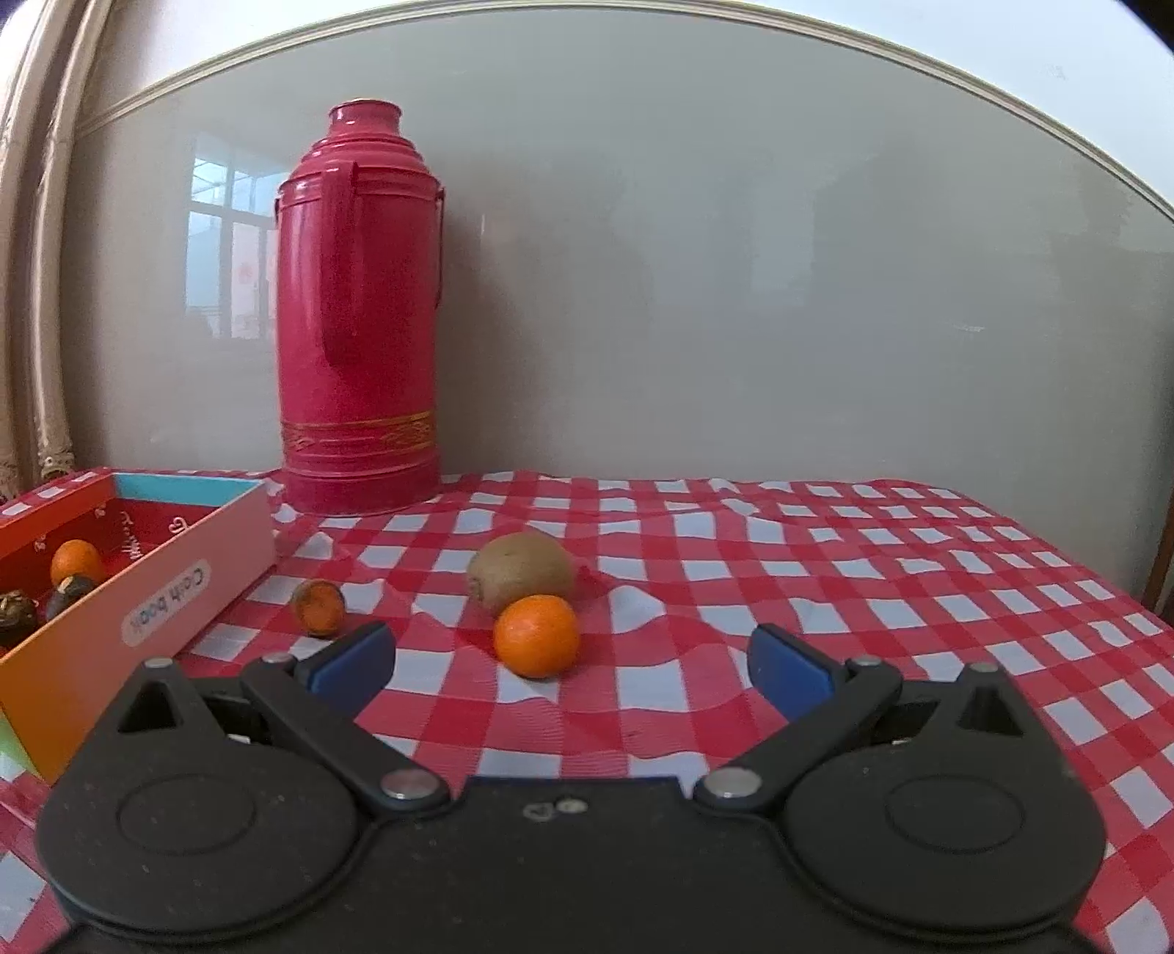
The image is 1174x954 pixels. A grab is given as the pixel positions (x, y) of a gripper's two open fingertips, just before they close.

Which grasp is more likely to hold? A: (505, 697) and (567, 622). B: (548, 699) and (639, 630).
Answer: A

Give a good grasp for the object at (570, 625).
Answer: [[484, 639], [588, 679]]

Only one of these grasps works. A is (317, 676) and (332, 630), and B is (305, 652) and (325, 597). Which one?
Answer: B

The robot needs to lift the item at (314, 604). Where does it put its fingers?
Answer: [[276, 611], [366, 633]]

